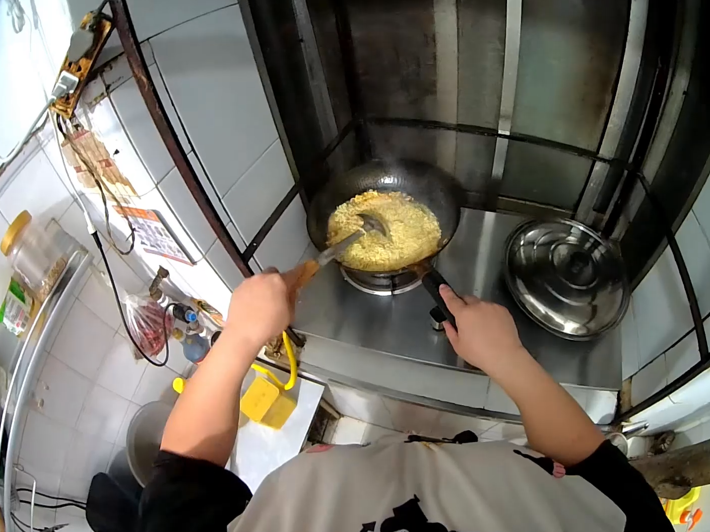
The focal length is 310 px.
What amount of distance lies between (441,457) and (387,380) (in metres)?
0.35

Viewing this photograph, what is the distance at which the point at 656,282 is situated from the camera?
0.43 m

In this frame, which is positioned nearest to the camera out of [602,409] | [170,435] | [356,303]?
[170,435]

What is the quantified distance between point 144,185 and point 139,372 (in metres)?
0.58

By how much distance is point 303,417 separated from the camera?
0.76 m

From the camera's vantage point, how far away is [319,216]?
2.097ft

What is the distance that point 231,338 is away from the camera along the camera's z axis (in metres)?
0.32

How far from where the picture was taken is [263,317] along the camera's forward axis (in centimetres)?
34.4

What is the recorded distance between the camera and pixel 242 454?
704 mm

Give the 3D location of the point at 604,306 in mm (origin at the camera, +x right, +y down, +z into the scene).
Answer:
(548, 89, 520)

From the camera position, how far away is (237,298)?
0.36 metres

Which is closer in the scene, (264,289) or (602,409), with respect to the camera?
(264,289)

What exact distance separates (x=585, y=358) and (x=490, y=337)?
2.178 feet

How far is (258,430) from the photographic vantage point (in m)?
0.75

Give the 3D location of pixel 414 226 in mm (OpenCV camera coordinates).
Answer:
(124, -82, 638)

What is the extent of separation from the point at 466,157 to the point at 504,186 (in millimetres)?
150

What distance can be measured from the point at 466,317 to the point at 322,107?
2.154 ft

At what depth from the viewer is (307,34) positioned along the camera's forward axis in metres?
0.60

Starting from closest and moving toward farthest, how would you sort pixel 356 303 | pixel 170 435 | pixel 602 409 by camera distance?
pixel 170 435 → pixel 602 409 → pixel 356 303

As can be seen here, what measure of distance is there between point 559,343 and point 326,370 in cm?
66.6

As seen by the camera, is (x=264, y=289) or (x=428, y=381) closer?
(x=264, y=289)

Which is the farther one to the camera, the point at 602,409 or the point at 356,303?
the point at 356,303

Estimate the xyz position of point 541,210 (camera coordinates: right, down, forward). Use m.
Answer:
(0.557, -0.169, 0.803)
